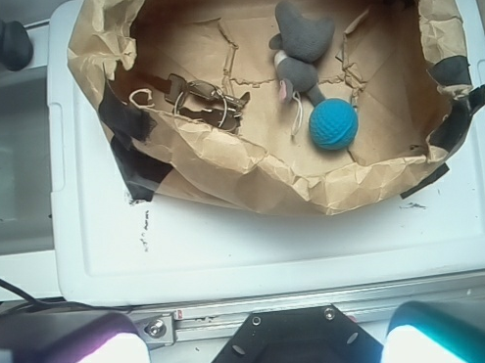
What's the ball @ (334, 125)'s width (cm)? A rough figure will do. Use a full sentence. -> From the image, the width of the ball @ (334, 125) is estimated at 4 centimeters.
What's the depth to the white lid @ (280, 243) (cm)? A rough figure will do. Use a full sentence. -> From where the picture was taken, the white lid @ (280, 243) is about 29 centimeters away.
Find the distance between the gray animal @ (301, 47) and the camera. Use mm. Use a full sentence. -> The depth of the gray animal @ (301, 47) is 257 millimeters.
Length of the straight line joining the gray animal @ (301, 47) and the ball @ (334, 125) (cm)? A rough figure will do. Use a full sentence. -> The Euclidean distance from the gray animal @ (301, 47) to the ball @ (334, 125) measures 7 centimeters.
